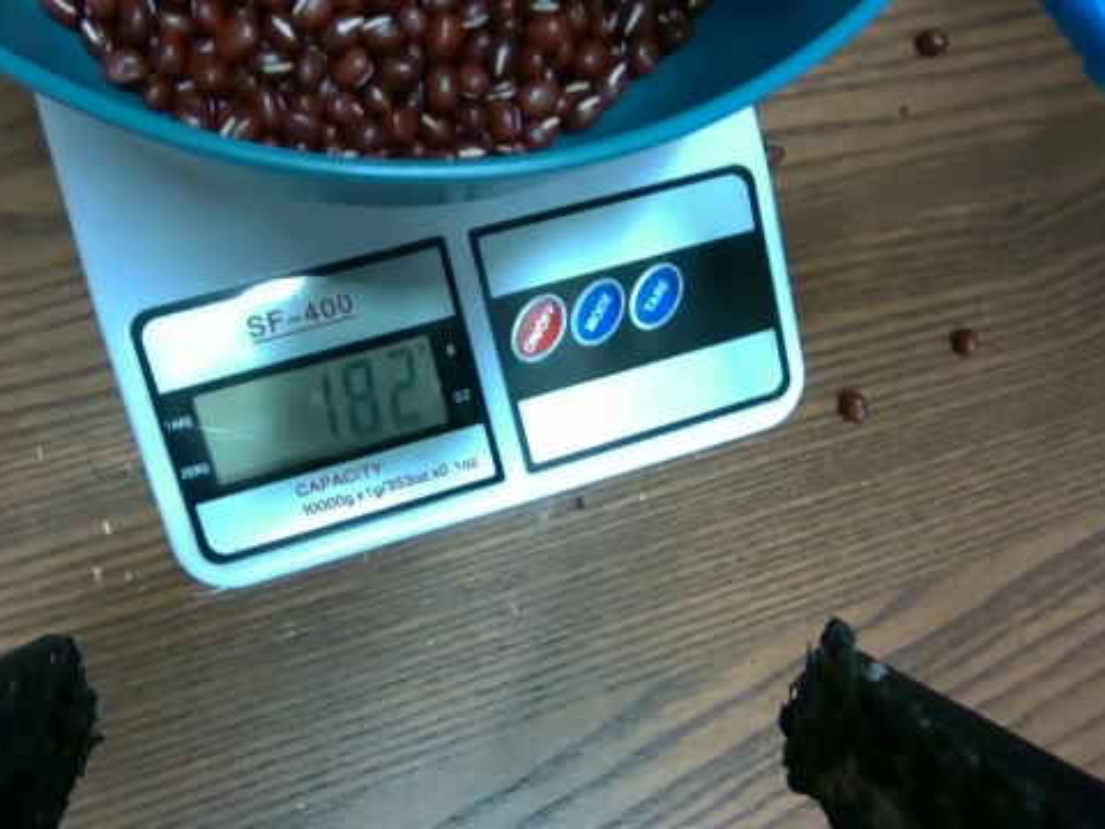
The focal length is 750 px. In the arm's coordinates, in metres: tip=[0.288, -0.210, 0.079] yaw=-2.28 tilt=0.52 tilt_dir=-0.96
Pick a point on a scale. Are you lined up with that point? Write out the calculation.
Scale: at (401, 367)
Where the gripper would land: (403, 570)
Gap right in the image ≈ -0.002 m
Gap up in the image ≈ 0.047 m
Image right, in the arm's axes = (cos(yaw), sin(yaw)) = (cos(-2.28), sin(-2.28)) = (-0.651, -0.759)
Image up, in the arm's axes = (-sin(yaw), cos(yaw)) = (0.759, -0.651)
Move = gap right × image right + gap up × image up = -0.002 × (-0.651, -0.759) + 0.047 × (0.759, -0.651) = (0.037, -0.029) m
New position = tip + move = (0.288, -0.210) + (0.037, -0.029) = (0.325, -0.239) m
Distance to move = √(0.037² + (-0.029)²) = 0.047 m
Lined up (within 0.02 m)? 0.047 ≥ 0.02, so no
